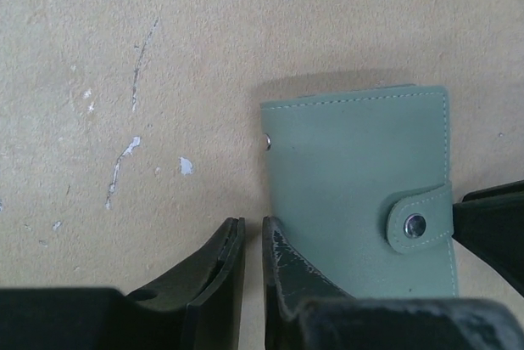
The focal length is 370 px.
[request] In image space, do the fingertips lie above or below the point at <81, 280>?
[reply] In the image, the fingertips are above the point at <81, 280>.
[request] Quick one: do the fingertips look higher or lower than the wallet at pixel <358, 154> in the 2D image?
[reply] In the 2D image, the fingertips appear lower than the wallet at pixel <358, 154>.
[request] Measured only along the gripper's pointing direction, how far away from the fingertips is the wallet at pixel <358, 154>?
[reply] Approximately 0.014m.
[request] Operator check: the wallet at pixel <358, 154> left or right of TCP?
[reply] Looks like right.
